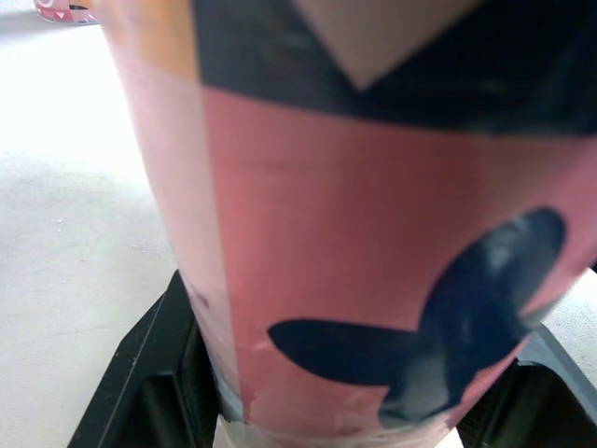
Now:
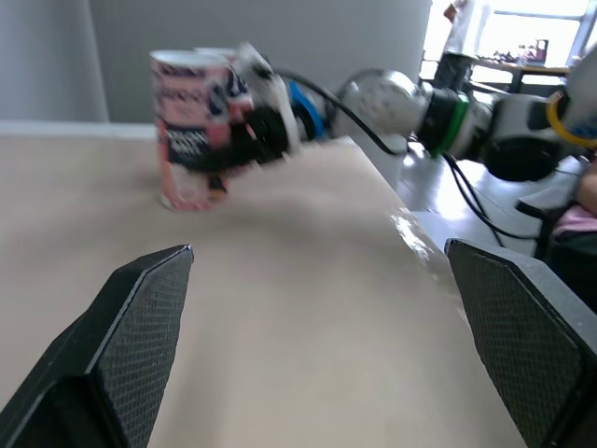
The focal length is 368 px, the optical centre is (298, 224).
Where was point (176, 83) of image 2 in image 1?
out of view
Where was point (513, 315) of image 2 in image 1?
on the gripper
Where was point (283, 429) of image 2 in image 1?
hidden
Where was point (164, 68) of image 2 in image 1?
out of view
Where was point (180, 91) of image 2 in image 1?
out of view
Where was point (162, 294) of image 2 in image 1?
on the gripper
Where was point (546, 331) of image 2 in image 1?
on the gripper
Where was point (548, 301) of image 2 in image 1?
on the gripper
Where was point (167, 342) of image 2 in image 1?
on the gripper
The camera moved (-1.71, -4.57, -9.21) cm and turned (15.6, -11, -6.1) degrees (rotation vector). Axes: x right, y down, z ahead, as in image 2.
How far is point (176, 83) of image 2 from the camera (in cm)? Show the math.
In image 1: out of view, so can't triangulate
Estimated depth ≈ 32.6 cm
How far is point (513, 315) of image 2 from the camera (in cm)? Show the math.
In image 1: it moves with the camera, so can't triangulate
Estimated depth ≈ 7.3 cm
